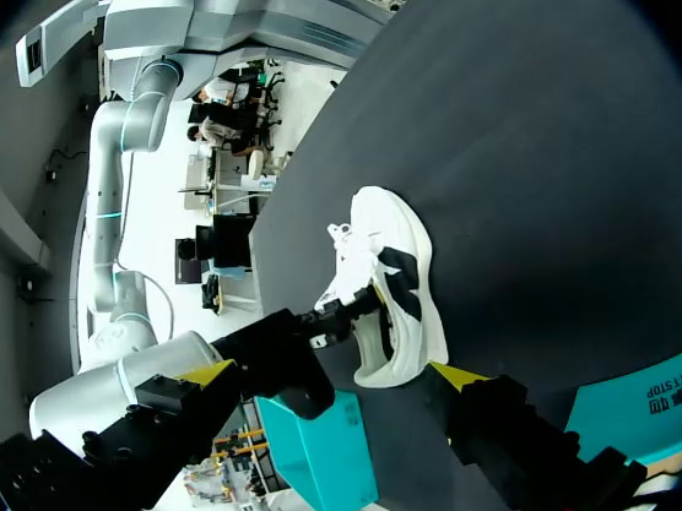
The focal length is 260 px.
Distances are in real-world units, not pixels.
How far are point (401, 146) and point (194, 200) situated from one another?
348.6cm

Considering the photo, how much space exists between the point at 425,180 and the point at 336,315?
0.232 meters

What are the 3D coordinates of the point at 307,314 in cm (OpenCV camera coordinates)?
(-3.2, 5.5, 23.7)

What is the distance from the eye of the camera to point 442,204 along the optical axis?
32.3cm

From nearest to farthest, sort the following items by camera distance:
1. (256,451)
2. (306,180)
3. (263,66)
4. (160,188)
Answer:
(306,180) → (256,451) → (160,188) → (263,66)

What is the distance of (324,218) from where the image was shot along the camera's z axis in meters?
0.581

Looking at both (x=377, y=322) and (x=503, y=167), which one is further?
(x=377, y=322)

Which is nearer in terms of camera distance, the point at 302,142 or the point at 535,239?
the point at 535,239

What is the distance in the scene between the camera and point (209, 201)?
2.951 metres

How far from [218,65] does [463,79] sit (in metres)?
0.651

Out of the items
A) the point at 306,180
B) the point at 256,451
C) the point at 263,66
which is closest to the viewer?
the point at 306,180

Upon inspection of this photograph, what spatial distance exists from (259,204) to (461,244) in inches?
136.91

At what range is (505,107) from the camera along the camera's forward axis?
0.225 metres

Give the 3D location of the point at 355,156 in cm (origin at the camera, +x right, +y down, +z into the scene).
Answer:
(2.8, -19.3, 47.7)

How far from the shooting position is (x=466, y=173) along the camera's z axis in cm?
28.7

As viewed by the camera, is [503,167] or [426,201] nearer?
[503,167]

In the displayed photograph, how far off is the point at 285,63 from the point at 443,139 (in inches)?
158.88

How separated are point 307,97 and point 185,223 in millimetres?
2229

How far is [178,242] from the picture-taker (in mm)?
2829

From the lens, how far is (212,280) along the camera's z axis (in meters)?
2.646

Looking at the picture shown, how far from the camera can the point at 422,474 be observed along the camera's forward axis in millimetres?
316

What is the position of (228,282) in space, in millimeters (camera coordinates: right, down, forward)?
(-1407, 330, 3031)

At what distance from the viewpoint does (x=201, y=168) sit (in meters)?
3.294
